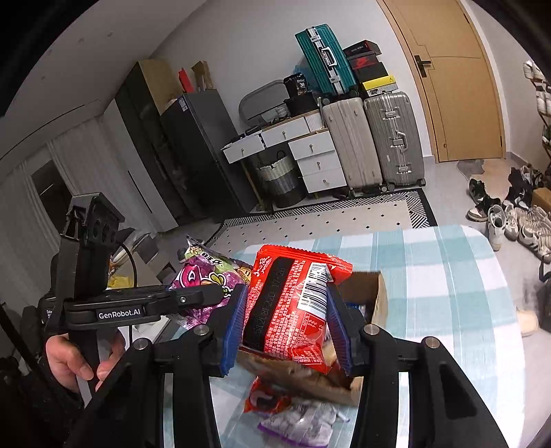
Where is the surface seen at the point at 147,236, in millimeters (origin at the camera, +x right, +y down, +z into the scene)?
(-1232, -19, 1619)

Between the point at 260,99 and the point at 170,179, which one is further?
the point at 170,179

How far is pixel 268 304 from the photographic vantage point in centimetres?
11.0

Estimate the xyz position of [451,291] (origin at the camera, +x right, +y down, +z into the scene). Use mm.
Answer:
(284, 89, 268)

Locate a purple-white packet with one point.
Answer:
(300, 420)

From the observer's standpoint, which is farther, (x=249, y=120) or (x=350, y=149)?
(x=249, y=120)

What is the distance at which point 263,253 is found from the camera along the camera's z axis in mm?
135

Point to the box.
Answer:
[375, 293]

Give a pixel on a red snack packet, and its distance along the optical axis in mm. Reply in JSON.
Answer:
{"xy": [293, 303], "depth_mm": 106}

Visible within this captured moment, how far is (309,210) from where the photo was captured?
181.4 centimetres

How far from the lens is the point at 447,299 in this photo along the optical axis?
260 mm

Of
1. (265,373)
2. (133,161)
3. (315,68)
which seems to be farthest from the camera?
(133,161)

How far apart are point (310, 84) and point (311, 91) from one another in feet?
0.264

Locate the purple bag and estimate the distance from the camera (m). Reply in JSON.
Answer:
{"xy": [203, 276], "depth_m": 0.190}

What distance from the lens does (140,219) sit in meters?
2.994

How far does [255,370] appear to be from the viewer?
0.248 metres

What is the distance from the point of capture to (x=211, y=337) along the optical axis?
7.1 centimetres

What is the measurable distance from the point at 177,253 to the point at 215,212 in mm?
670

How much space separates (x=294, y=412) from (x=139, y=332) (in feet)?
2.528

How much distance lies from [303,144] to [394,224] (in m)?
0.962

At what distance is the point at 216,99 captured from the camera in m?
1.927
